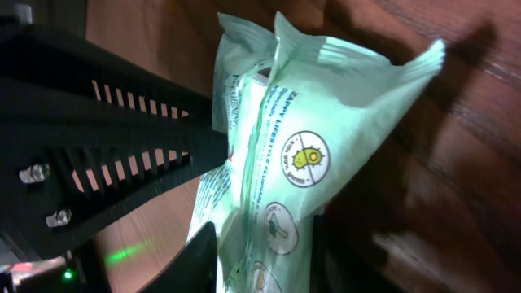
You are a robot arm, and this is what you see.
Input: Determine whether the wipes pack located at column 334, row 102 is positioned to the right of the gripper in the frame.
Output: Yes.
